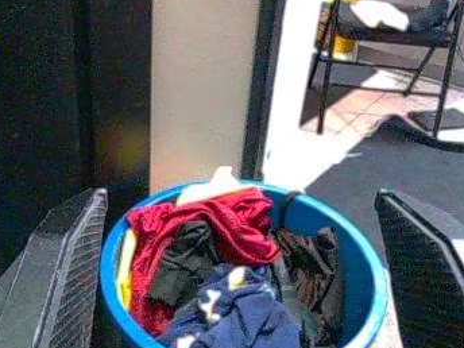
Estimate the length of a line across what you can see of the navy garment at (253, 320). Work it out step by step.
Actual span ≈ 12.9 cm
Edge pixels: (183, 308), (298, 329)
Span in the image = √((298 − 183)² + (329 − 308)²) = 117 px
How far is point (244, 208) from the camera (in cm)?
65.9
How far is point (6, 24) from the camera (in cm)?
43.6
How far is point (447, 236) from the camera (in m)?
0.087
